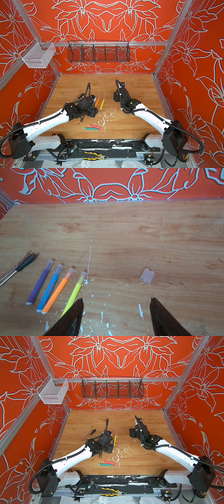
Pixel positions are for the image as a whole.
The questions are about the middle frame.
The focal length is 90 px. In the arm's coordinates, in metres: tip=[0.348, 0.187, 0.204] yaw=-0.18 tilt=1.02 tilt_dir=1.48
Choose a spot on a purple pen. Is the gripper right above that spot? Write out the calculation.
Purple pen: pixel (38, 284)
Where the gripper would land: (126, 307)
Offset right in the image ≈ -0.275 m
Offset up in the image ≈ 0.064 m
Image right, in the arm's axes = (cos(yaw), sin(yaw)) = (cos(-0.18), sin(-0.18)) = (0.984, -0.179)
Image up, in the arm's axes = (-sin(yaw), cos(yaw)) = (0.179, 0.984)
Move = offset right · image right + offset up · image up = -0.275 · (0.984, -0.179) + 0.064 · (0.179, 0.984) = (-0.259, 0.112) m
Goal = tip + move = (0.348, 0.187) + (-0.259, 0.112) = (0.089, 0.299) m
Length of the move = √((-0.259)² + 0.112²) = 0.282 m
Lined up (within 0.02 m)? 0.282 ≥ 0.02, so no
